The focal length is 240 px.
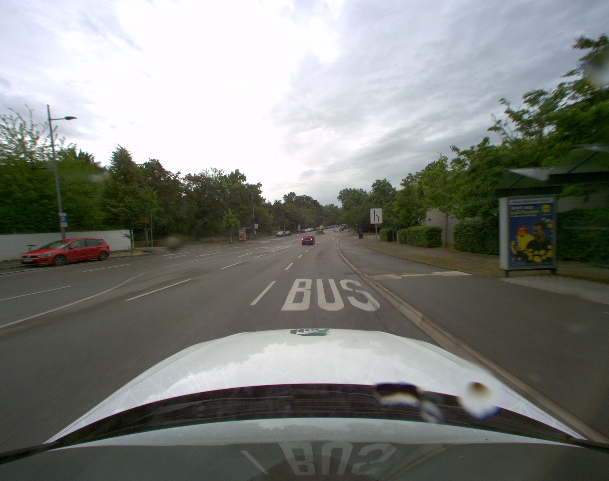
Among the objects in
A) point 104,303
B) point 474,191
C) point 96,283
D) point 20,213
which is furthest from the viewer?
point 20,213

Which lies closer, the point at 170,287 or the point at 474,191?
the point at 170,287

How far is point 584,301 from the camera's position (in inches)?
172

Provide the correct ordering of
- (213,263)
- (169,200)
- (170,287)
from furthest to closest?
(169,200) → (213,263) → (170,287)

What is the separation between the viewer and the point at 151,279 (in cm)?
943

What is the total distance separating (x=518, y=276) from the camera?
688 cm

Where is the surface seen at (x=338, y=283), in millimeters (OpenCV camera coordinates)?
(1149, 1435, 8181)

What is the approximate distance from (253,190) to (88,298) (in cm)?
5381

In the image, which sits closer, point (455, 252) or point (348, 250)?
point (455, 252)

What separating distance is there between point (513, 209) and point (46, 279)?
1684 cm

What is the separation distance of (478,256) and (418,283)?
798cm

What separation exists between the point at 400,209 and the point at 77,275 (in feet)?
88.1

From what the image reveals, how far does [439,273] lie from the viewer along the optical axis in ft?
26.7

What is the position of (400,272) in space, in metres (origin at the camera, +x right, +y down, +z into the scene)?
(3.47, 1.15, 8.72)

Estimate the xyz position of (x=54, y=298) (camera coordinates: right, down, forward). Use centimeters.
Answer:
(-673, 153, 655)

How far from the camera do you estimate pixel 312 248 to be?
29.2 meters

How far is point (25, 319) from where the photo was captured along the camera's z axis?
4764 mm

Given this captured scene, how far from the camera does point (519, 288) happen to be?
551cm

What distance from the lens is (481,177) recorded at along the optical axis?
385 inches

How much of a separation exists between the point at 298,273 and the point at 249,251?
51.8 ft

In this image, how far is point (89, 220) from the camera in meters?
23.0

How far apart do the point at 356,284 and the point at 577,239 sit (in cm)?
778

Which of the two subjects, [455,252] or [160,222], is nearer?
[455,252]
